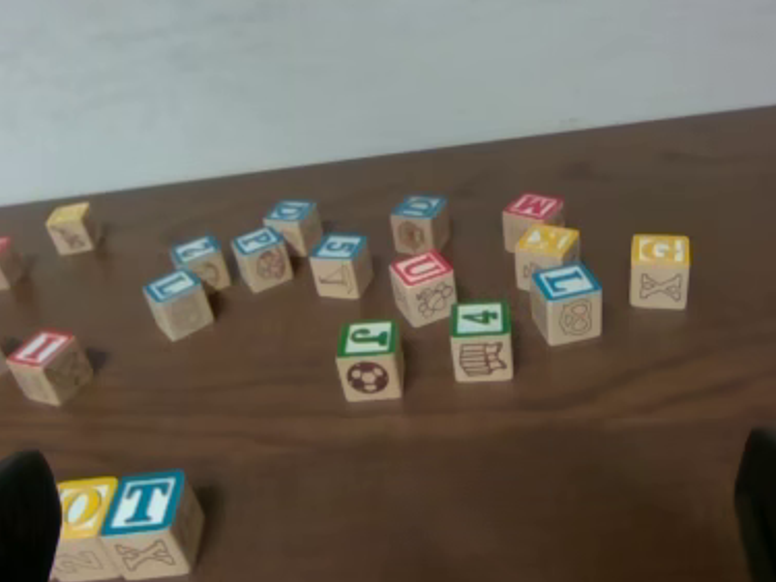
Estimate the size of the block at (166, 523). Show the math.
Physical size ≈ 4.3 cm
Edge pixels: (101, 531), (204, 519)
Size in the image = sqrt((204 - 101)^2 + (531 - 519)^2) = 104 px
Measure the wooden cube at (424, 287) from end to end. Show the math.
Physical size ≈ 3.8 cm
Edge pixels: (415, 258), (434, 319)
Size in the image = sqrt((434 - 415)^2 + (319 - 258)^2) = 64 px
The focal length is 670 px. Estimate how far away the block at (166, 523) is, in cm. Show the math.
Distance = focal length * physical size / size in the image = 670 * 4.3 / 104 = 27.7 cm
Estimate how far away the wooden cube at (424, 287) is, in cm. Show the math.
Distance = focal length * physical size / size in the image = 670 * 3.8 / 64 = 39.8 cm
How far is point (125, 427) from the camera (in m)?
0.36
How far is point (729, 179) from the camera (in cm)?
48.5
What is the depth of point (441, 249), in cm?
46.7
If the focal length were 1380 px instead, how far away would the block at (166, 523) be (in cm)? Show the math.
Distance = focal length * physical size / size in the image = 1380 * 4.3 / 104 = 57.1 cm
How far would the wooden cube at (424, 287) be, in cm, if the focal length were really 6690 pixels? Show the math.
Distance = focal length * physical size / size in the image = 6690 * 3.8 / 64 = 397.2 cm
